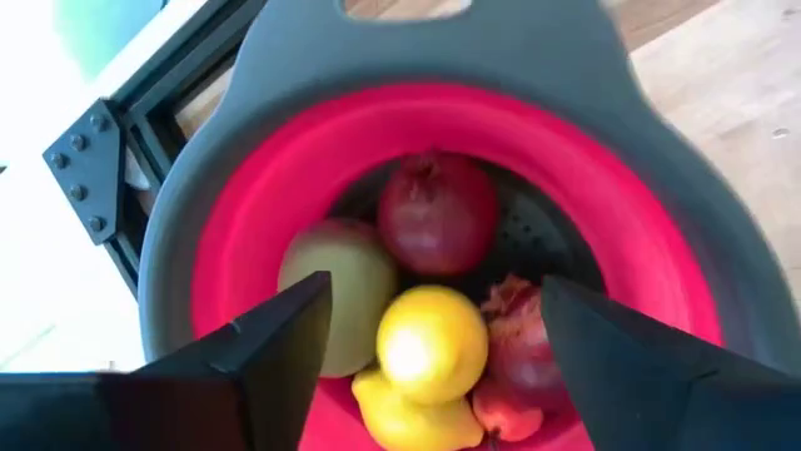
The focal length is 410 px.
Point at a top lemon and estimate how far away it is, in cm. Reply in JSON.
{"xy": [432, 345], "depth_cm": 13.9}
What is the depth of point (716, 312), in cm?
10.3
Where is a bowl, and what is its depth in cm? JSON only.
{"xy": [225, 226], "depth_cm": 15.6}
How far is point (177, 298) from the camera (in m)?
0.152
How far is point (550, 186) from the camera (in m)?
0.144
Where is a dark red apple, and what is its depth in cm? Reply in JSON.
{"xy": [436, 214], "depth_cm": 14.1}
